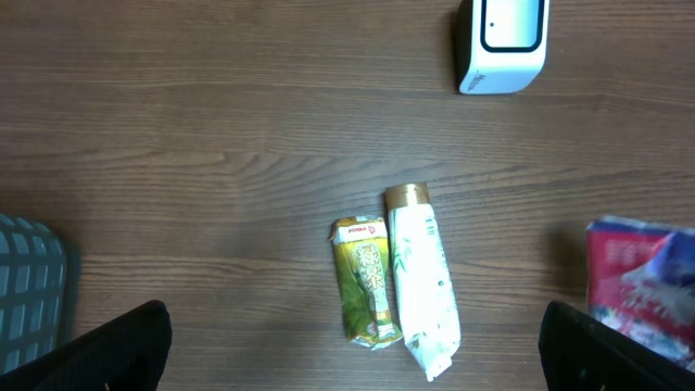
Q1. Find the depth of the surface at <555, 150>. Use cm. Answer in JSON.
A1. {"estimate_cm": 45}

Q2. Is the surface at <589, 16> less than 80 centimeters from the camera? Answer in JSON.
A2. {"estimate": true}

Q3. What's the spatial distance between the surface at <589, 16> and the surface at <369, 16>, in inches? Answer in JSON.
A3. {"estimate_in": 12}

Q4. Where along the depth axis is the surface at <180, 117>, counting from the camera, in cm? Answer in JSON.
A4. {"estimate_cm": 42}

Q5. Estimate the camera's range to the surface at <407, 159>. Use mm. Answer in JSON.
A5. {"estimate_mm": 436}

